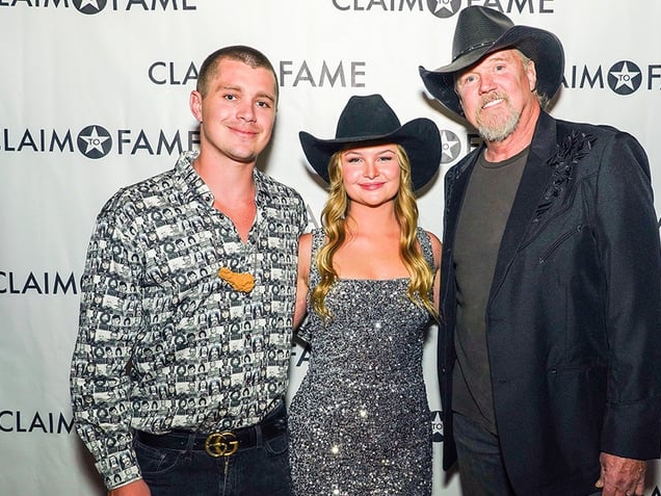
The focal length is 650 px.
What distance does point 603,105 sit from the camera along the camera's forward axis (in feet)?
8.60

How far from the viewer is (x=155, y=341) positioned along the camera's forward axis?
193 centimetres

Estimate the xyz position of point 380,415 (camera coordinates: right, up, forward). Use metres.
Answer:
(0.16, -0.54, 2.07)

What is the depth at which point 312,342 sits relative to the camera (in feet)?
7.29

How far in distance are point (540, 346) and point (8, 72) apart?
2371 mm

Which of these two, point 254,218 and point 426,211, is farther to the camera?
point 426,211

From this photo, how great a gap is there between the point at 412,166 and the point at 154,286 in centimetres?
102

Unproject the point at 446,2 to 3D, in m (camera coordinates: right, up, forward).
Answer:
(0.47, 1.00, 2.61)

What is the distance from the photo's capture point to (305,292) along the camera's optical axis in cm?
226

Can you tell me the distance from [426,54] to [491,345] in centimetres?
134

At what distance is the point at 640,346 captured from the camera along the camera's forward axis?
5.53 feet

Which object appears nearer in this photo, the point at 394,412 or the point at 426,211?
the point at 394,412

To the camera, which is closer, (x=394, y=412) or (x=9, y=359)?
(x=394, y=412)

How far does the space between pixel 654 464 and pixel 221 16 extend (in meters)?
2.63

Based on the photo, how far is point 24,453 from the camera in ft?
9.57

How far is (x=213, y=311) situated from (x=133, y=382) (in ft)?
1.07

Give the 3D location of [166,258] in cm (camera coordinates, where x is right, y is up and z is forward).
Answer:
(-46, -3, 188)

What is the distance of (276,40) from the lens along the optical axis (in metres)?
2.68

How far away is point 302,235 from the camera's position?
92.0 inches

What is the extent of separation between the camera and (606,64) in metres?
2.60

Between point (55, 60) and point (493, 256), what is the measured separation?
6.47 ft
